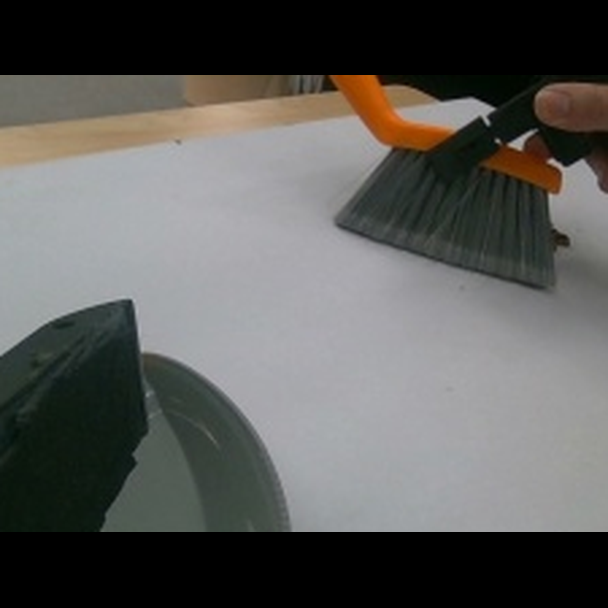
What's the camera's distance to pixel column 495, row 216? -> around 35.7 cm
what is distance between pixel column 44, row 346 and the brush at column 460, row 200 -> around 32.1 cm
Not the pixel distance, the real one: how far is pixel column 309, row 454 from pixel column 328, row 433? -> around 1.5 cm
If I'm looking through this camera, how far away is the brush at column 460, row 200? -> around 36.2 cm
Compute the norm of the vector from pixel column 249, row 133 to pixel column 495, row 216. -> around 23.1 cm
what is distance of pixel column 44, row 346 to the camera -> around 7.8 cm
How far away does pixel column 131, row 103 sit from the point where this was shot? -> around 168.1 cm
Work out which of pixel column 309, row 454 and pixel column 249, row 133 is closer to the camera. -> pixel column 309, row 454
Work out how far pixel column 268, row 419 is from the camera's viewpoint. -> around 24.7 cm
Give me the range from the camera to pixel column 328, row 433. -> around 24.5 cm
